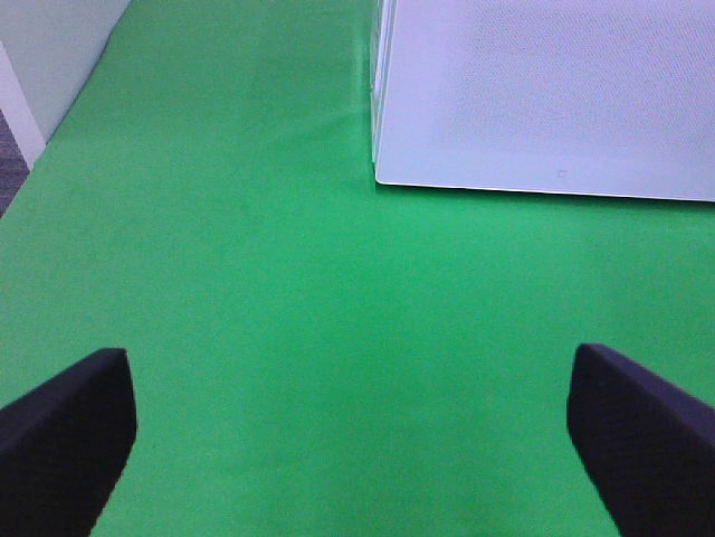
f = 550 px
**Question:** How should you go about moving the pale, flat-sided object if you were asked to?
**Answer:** I should check that it's free to move and find an edge I can hold securely, since it looks too wide to grip across its face.

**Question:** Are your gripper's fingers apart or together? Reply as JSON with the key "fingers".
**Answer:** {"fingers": "apart"}

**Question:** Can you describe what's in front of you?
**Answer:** I see a smooth green surface that fills most of the view, with nothing lying on its middle. A pale grey, flat-sided object with a finely textured panel is at the top right, and a pale edge and a bit of darker floor show at the left. Two dark gripper tips reach in from the lower corners.

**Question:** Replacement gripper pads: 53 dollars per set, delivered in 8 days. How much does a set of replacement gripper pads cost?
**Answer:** A set costs 53 dollars.

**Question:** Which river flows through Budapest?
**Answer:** The Danube flows through Budapest.

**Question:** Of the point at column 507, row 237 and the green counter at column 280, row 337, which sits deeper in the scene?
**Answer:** point at column 507, row 237

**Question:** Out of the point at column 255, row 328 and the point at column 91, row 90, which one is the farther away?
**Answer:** point at column 91, row 90

